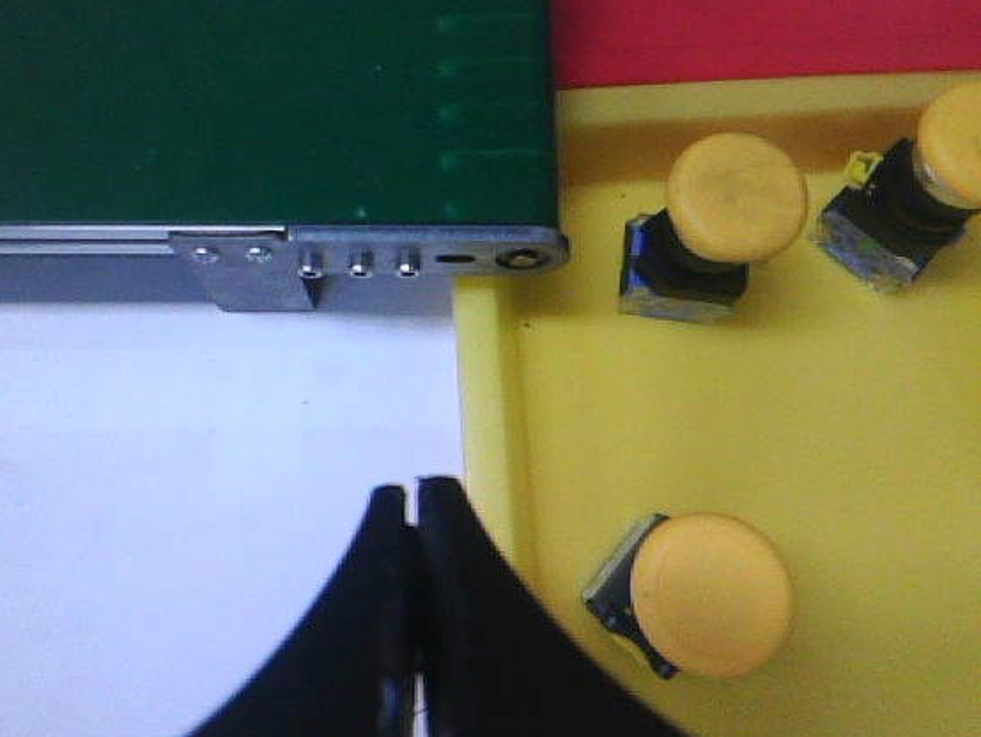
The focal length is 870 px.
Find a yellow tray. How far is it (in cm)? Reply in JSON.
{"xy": [817, 417], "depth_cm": 29.6}
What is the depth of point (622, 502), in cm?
28.9
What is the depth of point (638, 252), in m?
0.283
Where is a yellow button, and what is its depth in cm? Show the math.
Location: (710, 585)
Edge pixels: (711, 514), (711, 675)
Apparent size = 675 − 514 = 161 px
True size ≈ 3.7 cm
Depth = focal length × true size / apparent size = 870 × 3.7 / 161 = 20.0 cm
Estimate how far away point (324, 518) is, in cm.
29.0
